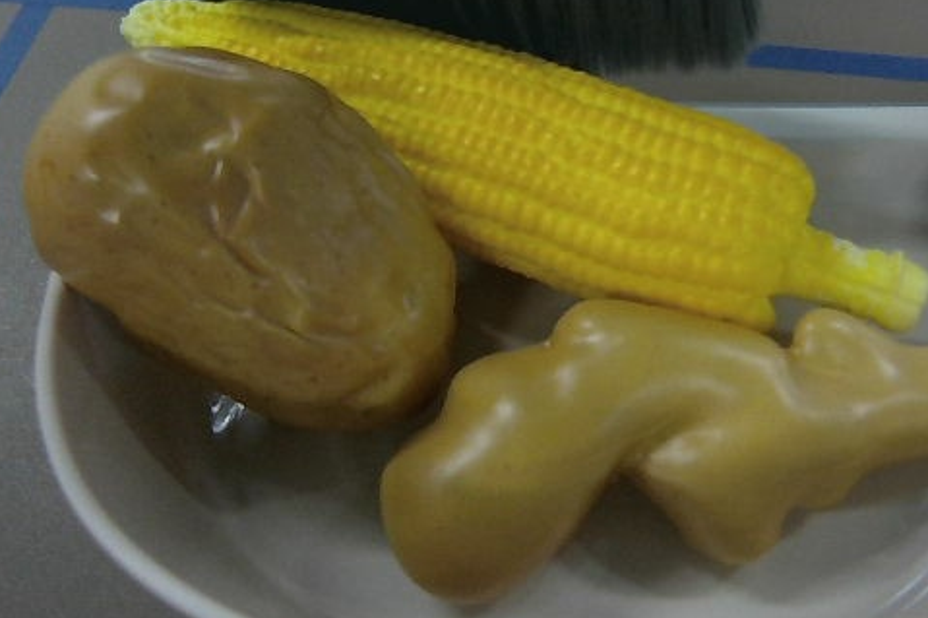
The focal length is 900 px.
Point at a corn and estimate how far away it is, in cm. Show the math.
Location: (595, 186)
Edges: (491, 260), (556, 65)
Span in the image = sqrt((556 - 491)^2 + (260 - 65)^2) = 206 px
Physical span: about 4.5 cm
Distance from the camera = focal length * physical span / span in the image = 900 * 4.5 / 206 = 19.7 cm
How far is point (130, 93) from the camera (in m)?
0.157
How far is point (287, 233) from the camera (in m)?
0.160
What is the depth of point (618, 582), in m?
0.190
